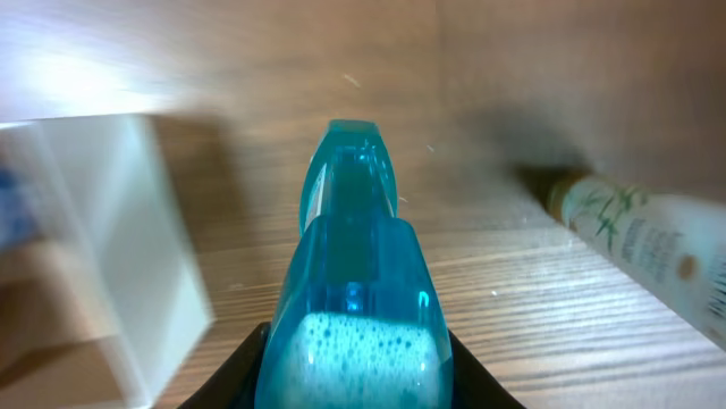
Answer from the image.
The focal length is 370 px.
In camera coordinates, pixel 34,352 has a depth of 333 millimeters.
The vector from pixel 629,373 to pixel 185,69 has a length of 457 millimeters.
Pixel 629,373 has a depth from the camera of 332 millimeters.
